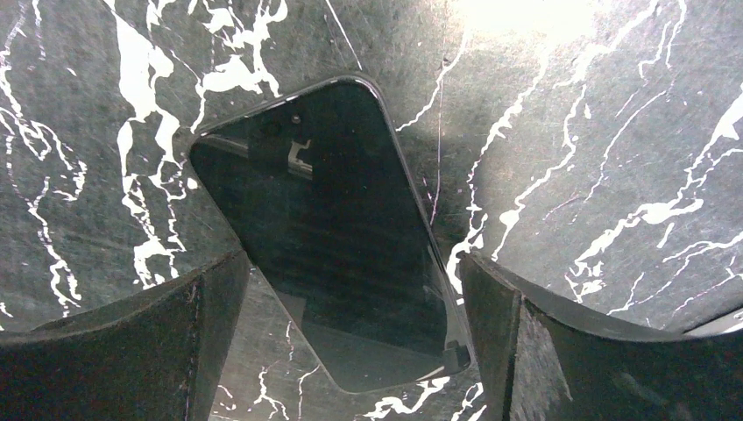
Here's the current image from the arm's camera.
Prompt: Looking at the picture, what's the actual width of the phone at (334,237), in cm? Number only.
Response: 7.2

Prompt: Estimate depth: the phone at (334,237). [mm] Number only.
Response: 151

